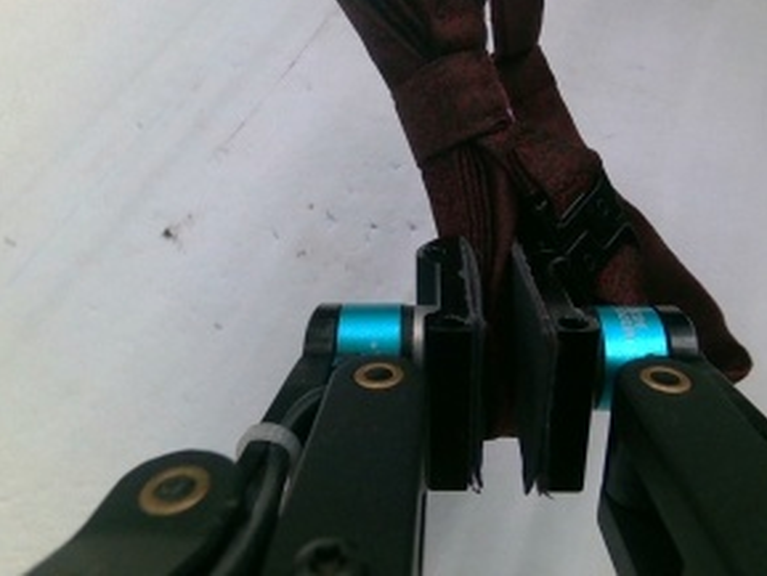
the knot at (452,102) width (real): 1.7 centimetres
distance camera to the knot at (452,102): 9.2 centimetres
